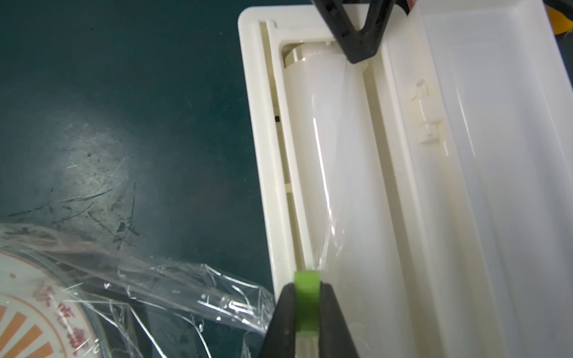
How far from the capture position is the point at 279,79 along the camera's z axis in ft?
0.398

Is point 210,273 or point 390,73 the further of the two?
point 210,273

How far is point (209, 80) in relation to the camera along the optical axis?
193 mm

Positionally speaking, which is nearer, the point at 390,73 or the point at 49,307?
the point at 390,73

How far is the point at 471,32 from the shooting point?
122 millimetres

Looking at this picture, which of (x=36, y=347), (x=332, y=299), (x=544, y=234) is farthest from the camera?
(x=36, y=347)

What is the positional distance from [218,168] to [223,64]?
8.2cm

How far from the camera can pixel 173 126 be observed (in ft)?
0.607

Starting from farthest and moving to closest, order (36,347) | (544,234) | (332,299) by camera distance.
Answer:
(36,347)
(544,234)
(332,299)

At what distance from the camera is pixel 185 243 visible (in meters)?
0.176

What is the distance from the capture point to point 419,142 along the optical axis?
11.8 centimetres

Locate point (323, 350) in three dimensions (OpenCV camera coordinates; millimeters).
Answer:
(10, 43, 66)

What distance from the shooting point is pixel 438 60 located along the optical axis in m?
0.120

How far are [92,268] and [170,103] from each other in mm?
119

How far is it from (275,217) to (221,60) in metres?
0.141

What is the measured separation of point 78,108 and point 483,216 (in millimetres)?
265

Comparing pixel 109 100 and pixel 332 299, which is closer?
pixel 332 299

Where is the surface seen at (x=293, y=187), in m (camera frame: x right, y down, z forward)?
(0.004, 0.004, 0.119)

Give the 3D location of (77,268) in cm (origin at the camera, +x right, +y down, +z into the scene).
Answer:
(-13.8, 5.5, 16.5)

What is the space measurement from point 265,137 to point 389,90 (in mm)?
69

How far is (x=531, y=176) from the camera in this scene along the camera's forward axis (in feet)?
0.379

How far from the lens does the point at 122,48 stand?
0.615 ft

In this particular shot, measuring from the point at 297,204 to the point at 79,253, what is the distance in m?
0.156
